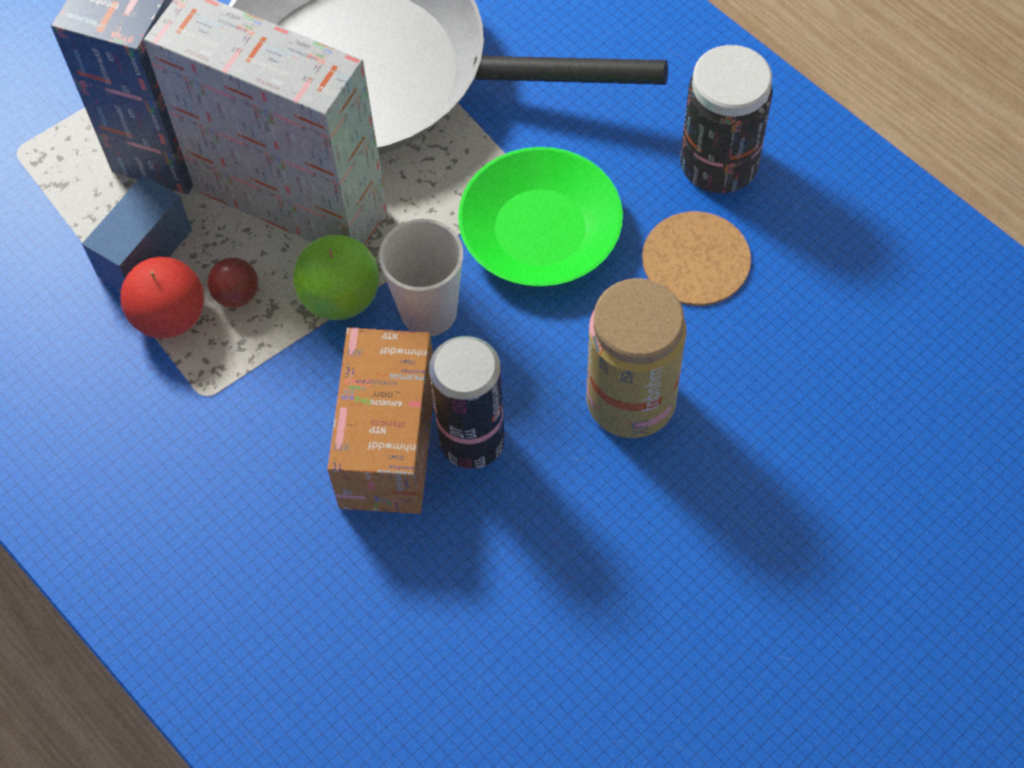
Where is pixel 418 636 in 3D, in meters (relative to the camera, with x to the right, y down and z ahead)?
(-0.072, 0.195, 1.269)

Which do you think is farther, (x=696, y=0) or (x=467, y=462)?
(x=696, y=0)

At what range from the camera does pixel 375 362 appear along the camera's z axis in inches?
50.83

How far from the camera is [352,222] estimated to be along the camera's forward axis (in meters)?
1.378

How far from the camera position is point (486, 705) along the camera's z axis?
124.3 cm

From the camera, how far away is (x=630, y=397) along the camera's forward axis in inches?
50.03

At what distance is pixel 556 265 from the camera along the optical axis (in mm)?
1410

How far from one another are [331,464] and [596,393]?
21.6 cm

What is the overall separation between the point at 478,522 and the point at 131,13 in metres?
0.486

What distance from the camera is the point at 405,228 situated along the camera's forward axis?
1332 mm

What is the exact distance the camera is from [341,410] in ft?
4.175

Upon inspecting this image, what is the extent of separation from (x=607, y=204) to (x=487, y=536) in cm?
31.7

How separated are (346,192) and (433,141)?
16.7 centimetres

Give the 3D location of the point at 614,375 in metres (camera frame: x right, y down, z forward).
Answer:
(0.078, -0.006, 1.248)

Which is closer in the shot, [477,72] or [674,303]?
[674,303]

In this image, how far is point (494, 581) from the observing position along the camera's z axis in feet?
4.225

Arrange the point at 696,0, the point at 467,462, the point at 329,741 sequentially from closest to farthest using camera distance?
the point at 329,741 → the point at 467,462 → the point at 696,0
